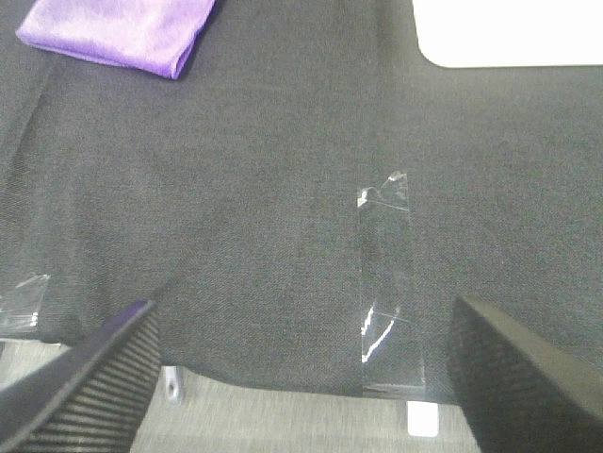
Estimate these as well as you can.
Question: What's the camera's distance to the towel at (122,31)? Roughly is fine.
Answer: 506 mm.

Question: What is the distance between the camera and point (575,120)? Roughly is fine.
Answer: 443 mm.

